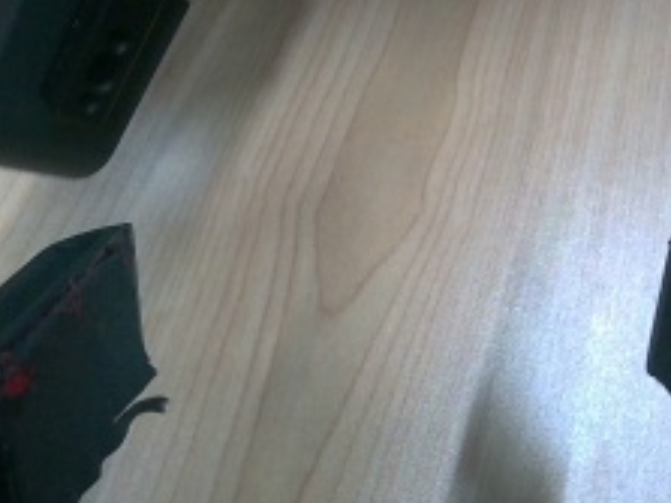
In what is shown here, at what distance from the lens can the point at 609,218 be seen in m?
0.148

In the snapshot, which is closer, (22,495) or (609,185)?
(22,495)

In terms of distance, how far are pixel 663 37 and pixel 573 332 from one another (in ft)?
0.295

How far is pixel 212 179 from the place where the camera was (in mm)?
153

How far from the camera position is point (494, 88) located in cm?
16.4

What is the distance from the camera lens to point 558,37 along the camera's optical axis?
0.172 meters

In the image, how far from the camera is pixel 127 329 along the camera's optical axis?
9.4 cm

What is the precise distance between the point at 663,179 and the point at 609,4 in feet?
0.184

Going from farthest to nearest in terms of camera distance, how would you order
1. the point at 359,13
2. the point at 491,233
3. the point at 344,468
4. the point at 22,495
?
the point at 359,13 > the point at 491,233 > the point at 344,468 > the point at 22,495

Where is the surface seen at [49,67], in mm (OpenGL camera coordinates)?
(-41, 27, -94)

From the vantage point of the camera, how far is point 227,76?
0.166 m

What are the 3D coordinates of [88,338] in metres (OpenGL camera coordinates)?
(-0.031, -0.011, -0.083)

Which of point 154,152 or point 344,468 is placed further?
point 154,152

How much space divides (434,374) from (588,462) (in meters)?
0.033

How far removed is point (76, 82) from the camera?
9.5 centimetres

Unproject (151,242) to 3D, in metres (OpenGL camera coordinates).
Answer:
(-0.041, 0.002, -0.146)

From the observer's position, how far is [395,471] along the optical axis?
125 mm

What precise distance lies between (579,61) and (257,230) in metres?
0.095

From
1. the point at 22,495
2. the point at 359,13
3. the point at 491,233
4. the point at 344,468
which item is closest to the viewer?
the point at 22,495

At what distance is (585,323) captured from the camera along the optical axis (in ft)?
0.450

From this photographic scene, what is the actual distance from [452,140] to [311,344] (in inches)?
2.40
